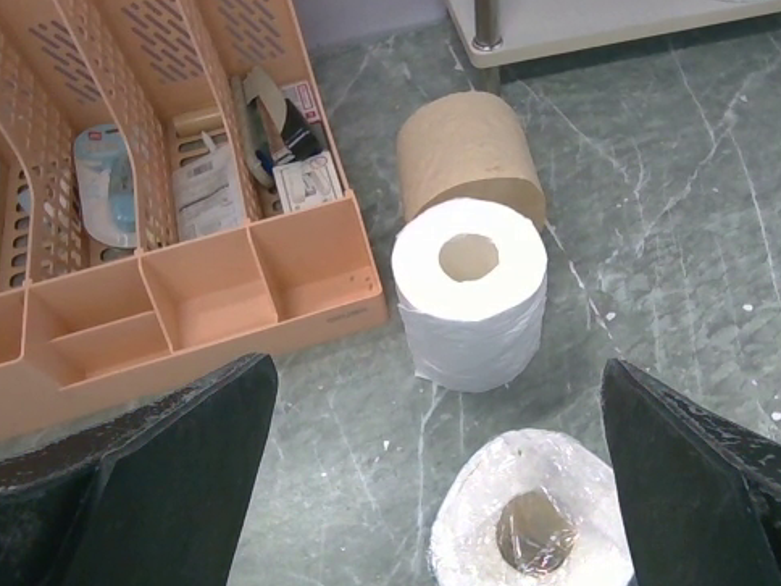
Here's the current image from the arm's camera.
Imagine wiping the image blank with a sideways stroke beginning at the right border. Does the blue-wrapped roll seen at (533,567) vanish ahead of the centre point?
A) no
B) yes
Answer:
B
If the picture were mirrored top-to-bottom, would the white roll seen at (468,291) then sit nearer the bottom edge than the tan-brown roll seen at (463,155)?
A) yes
B) no
Answer:
B
If the two were slid sideways, each keeping its distance from the camera, until they overlapped in the picture, which of the blue-wrapped roll seen at (533,567) or the tan-brown roll seen at (463,155) would be on top?
A) the blue-wrapped roll
B) the tan-brown roll
Answer:
A
